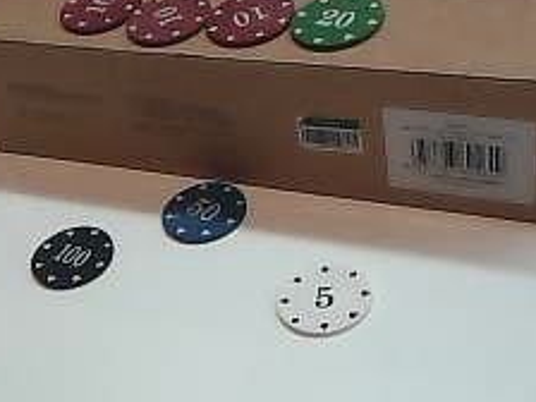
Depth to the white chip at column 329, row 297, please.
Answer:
roughly 43.6 cm
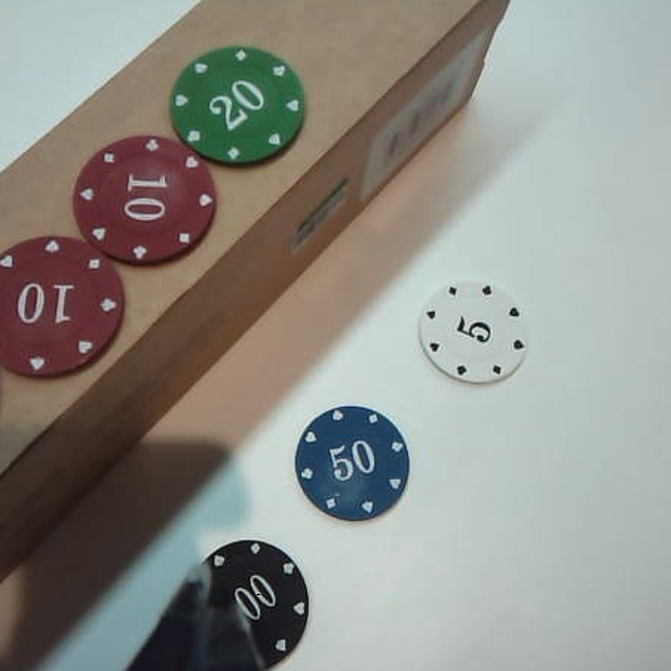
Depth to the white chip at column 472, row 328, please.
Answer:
roughly 24.4 cm
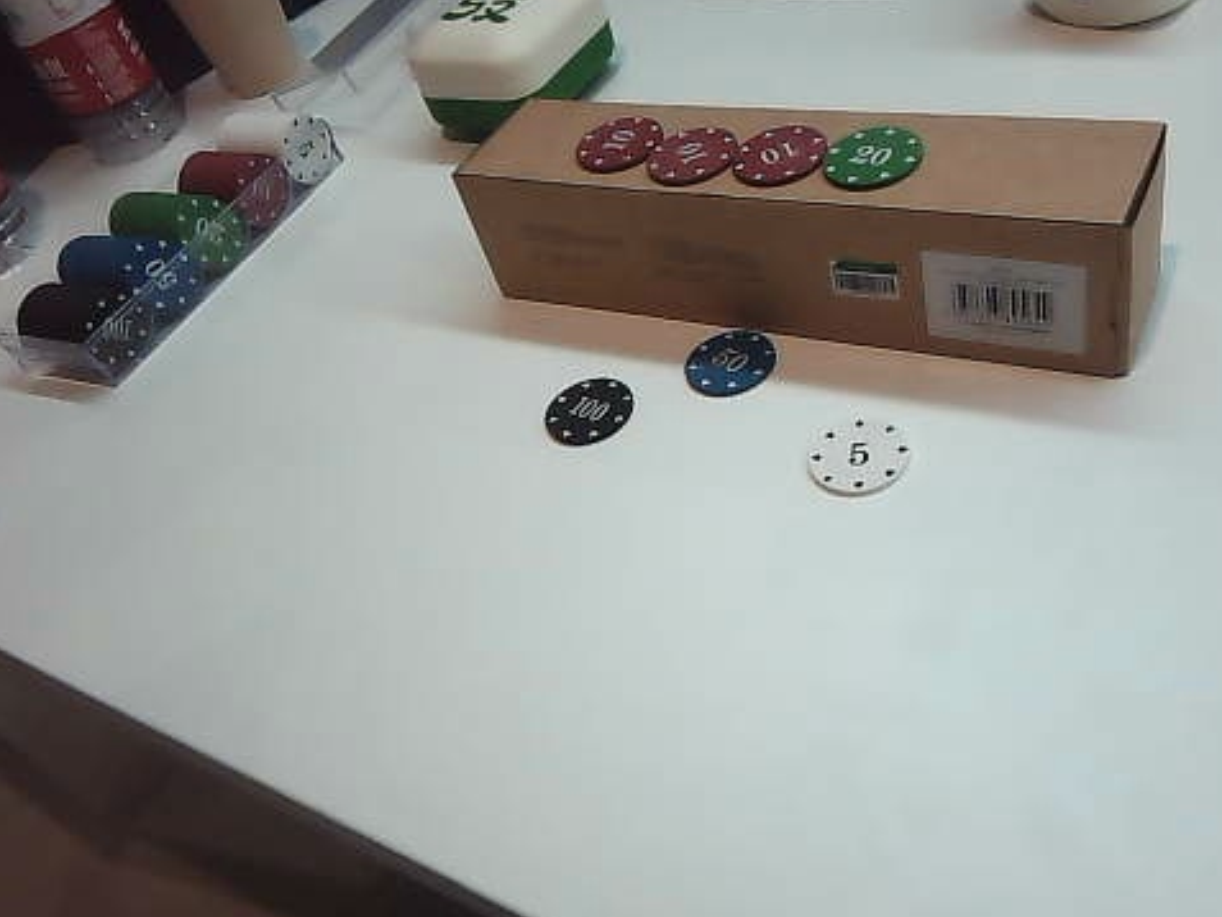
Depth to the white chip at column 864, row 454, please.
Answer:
roughly 43.6 cm
